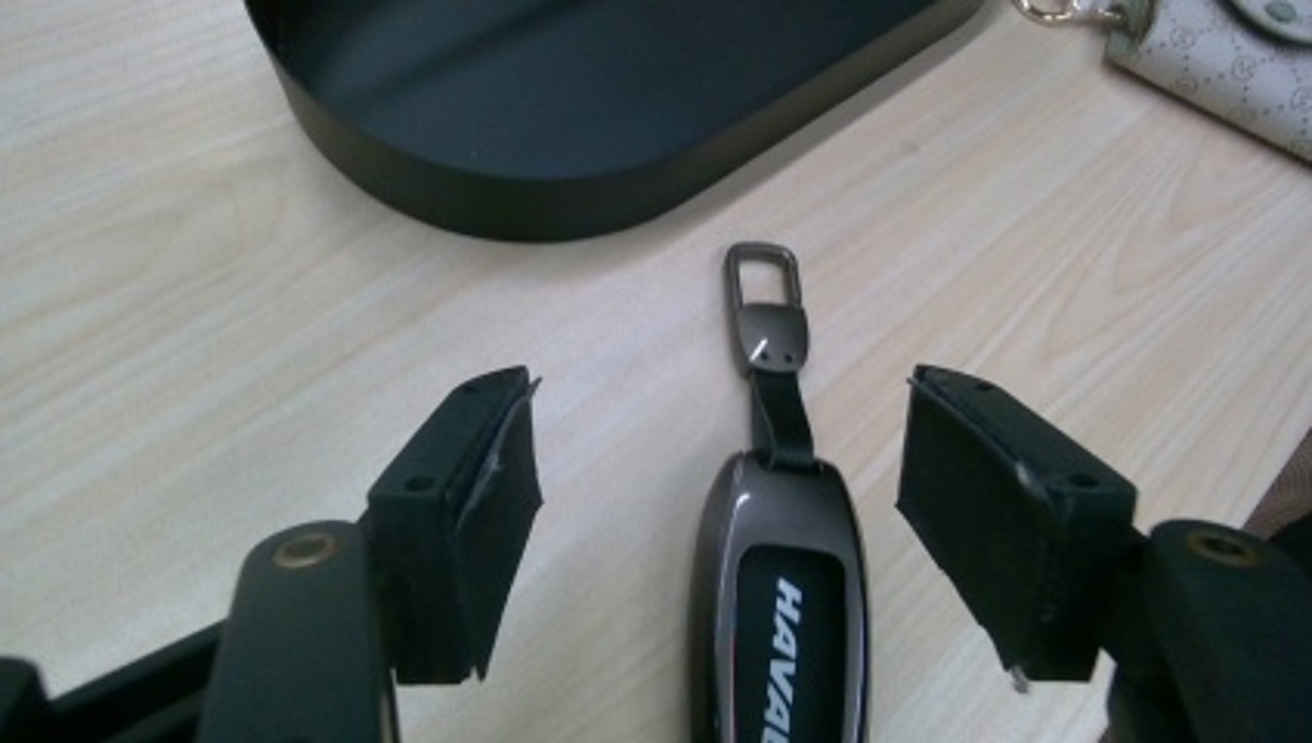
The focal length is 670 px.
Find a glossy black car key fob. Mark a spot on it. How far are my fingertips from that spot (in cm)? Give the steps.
Where the fingertips would meet: at (713, 416), depth: about 11.4 cm
Glossy black car key fob: at (781, 564), depth: about 15.1 cm
Ahead = object depth - fingertip depth = 15.1 - 11.4 = 3.7 cm
Right of the fingertips: about 1.9 cm
Down from the fingertips: about 3.6 cm
Distance = sqrt(ahead^2 + right^2 + down^2) = sqrt(3.7^2 + 1.9^2 + 3.6^2) = 5.5 cm
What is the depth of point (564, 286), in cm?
18.7
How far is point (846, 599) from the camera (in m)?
0.15
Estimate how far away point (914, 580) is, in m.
0.17
